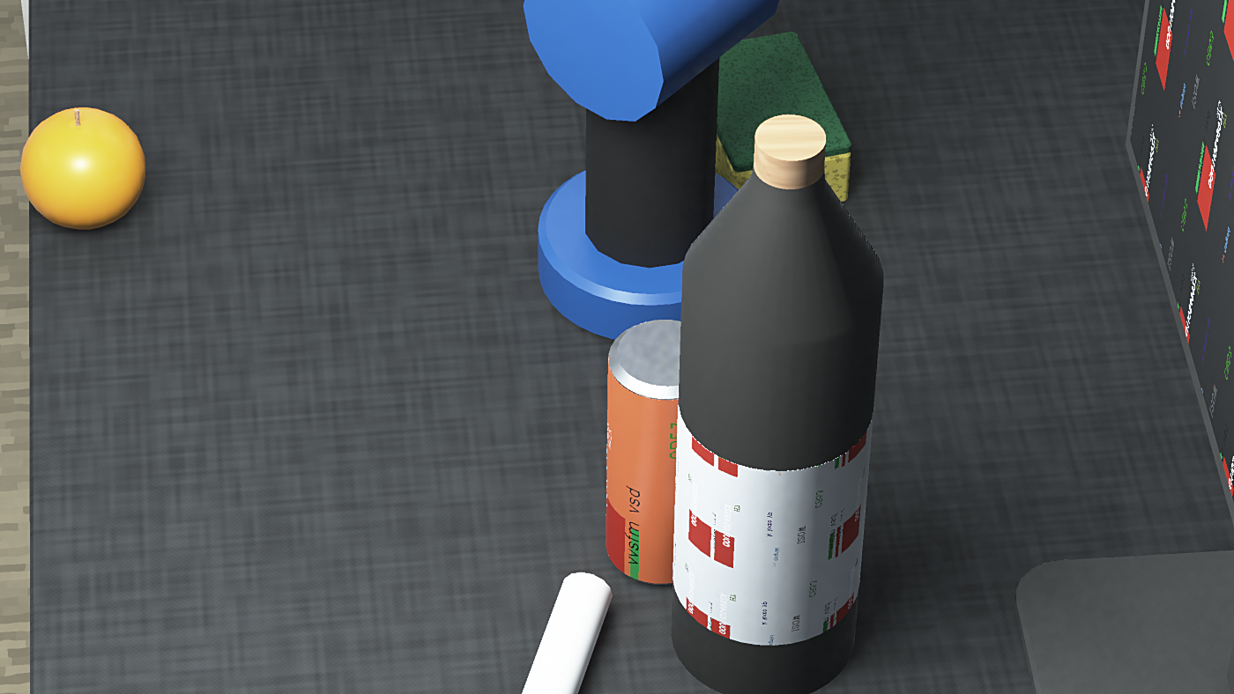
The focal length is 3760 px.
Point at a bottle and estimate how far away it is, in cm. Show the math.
Position in the image: (774, 426)
Edges: (678, 401), (872, 408)
Size in pixels = √((872 − 678)² + (408 − 401)²) = 194 px
Physical size ≈ 8.6 cm
Distance from the camera = focal length × physical size ÷ size in pixels = 3760 × 8.6 ÷ 194 = 166.7 cm
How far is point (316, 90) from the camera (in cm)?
208.7
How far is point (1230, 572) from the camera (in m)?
1.816
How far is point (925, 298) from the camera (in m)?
1.969
